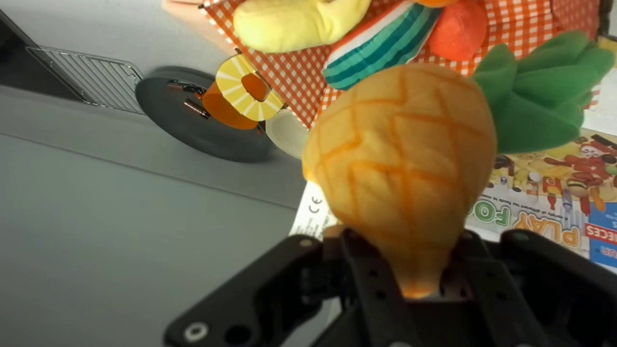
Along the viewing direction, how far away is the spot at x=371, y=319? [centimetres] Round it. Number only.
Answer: 8
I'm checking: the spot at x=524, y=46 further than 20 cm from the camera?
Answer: Yes
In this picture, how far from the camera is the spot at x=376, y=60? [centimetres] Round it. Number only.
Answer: 30
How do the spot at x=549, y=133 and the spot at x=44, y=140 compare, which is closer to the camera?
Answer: spot at x=549, y=133
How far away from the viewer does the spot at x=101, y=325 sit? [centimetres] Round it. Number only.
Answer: 64
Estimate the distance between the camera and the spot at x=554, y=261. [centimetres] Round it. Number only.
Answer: 11
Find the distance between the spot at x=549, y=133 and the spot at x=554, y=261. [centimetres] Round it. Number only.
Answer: 7
